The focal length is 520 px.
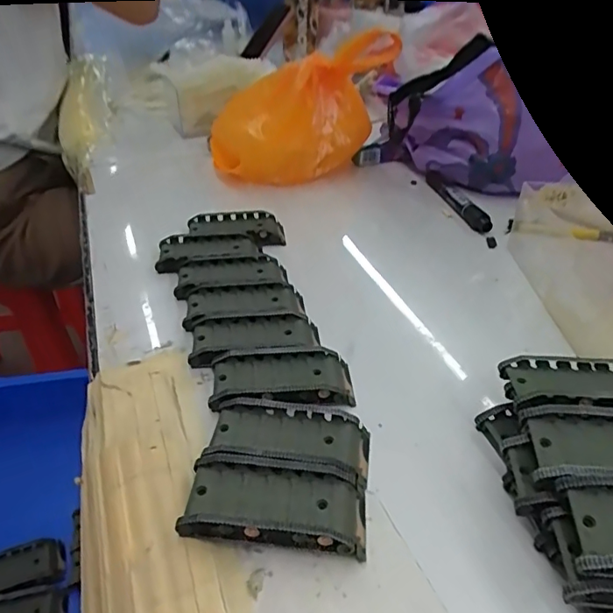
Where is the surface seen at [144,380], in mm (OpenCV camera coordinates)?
(-115, 53, 373)

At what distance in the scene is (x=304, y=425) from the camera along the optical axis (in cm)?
33.1

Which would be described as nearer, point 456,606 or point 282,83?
point 456,606

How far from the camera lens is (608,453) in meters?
0.280

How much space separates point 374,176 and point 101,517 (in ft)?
1.779

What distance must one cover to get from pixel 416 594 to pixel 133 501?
0.519ft

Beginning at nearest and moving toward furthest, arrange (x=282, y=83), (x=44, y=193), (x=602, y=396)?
(x=602, y=396) < (x=282, y=83) < (x=44, y=193)

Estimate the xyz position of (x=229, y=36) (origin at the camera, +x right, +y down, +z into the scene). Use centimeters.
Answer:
(-17.3, -61.0, 118.2)

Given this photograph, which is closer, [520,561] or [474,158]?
[520,561]

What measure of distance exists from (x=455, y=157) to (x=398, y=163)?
95mm

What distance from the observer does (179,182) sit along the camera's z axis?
2.625 ft

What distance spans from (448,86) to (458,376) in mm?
374

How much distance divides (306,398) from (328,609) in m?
0.127

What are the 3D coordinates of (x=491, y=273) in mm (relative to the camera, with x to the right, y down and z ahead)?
(178, -32, 504)

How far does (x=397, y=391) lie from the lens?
1.251 feet

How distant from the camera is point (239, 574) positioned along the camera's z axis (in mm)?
265

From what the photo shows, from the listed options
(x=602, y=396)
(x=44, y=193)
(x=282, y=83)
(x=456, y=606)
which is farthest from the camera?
(x=44, y=193)

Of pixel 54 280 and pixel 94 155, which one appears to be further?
pixel 54 280

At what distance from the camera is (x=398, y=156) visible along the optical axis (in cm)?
71.8

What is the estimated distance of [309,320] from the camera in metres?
0.425

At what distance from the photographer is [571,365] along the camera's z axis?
0.346 metres

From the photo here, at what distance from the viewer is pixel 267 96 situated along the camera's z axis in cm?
61.6

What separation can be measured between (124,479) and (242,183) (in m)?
0.416
